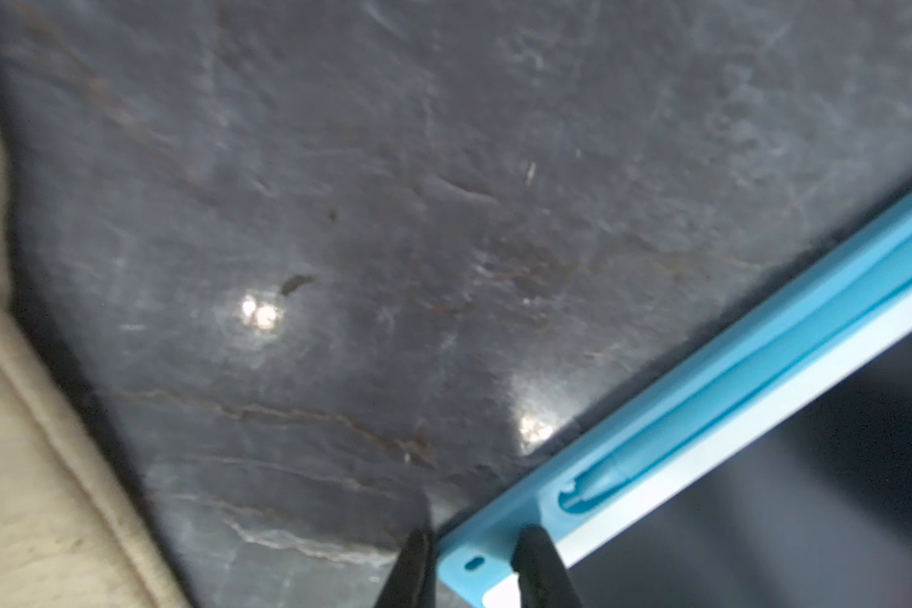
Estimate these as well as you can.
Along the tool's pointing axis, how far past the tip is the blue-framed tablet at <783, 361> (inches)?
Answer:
0.4 inches
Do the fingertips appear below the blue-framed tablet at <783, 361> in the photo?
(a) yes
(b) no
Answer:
a
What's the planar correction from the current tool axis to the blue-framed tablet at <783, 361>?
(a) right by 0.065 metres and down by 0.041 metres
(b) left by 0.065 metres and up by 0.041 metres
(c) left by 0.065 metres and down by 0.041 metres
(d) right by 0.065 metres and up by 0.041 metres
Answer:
d
